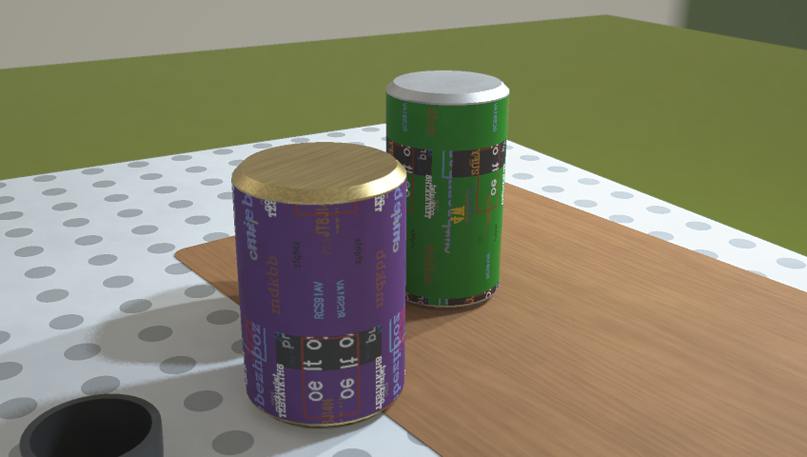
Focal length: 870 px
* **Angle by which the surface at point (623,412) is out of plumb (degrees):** 90 deg
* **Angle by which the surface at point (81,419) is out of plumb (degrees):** 2 deg
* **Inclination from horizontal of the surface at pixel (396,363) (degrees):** 90 deg
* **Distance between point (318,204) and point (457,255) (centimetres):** 14.8 centimeters
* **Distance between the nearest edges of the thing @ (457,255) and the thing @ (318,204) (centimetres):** 5.4 centimeters
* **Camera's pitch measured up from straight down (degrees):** 68 deg
